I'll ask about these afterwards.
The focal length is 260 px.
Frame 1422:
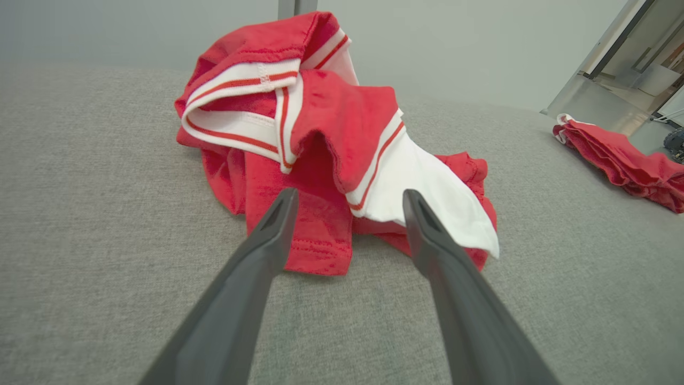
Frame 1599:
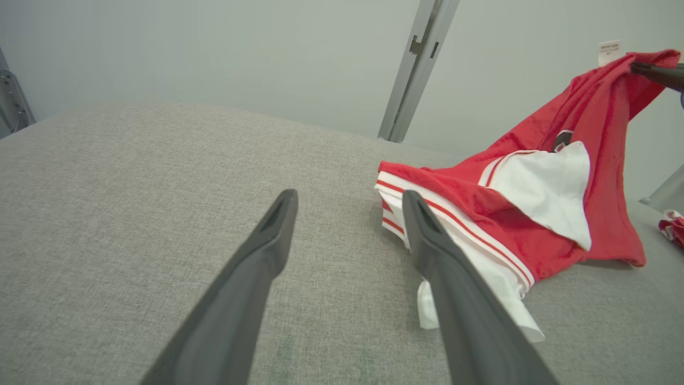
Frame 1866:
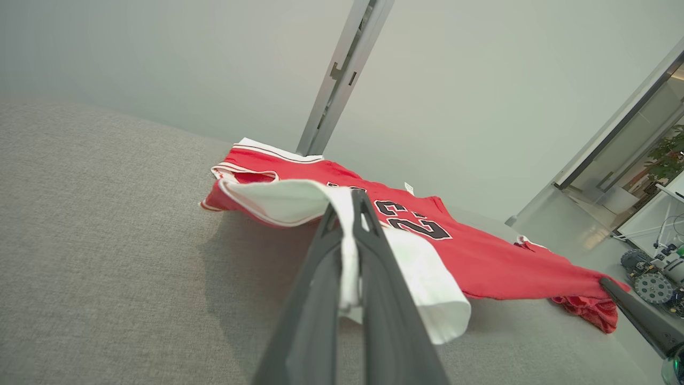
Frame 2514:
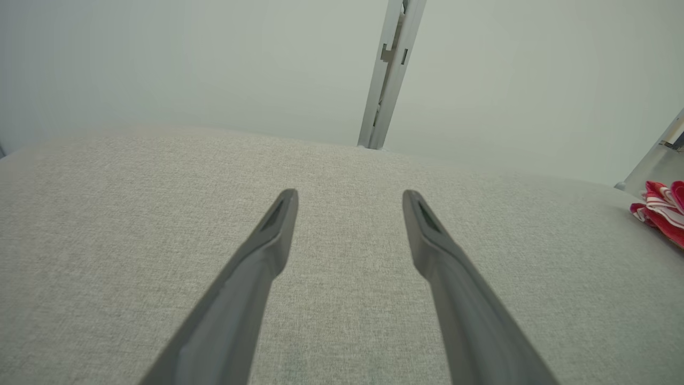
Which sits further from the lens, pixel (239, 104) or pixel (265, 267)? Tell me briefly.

Pixel (239, 104).

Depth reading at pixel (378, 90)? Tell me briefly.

Pixel (378, 90) sits about 66 cm away.

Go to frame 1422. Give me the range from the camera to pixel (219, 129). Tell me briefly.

Its depth is about 15 cm.

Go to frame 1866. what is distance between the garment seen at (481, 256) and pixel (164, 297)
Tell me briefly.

About 32 cm.

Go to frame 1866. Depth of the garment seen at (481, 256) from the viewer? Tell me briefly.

Close to 31 cm.

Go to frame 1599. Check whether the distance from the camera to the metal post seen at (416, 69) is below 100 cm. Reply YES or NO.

YES

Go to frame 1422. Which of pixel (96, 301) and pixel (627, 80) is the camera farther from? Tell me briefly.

Probably pixel (627, 80).

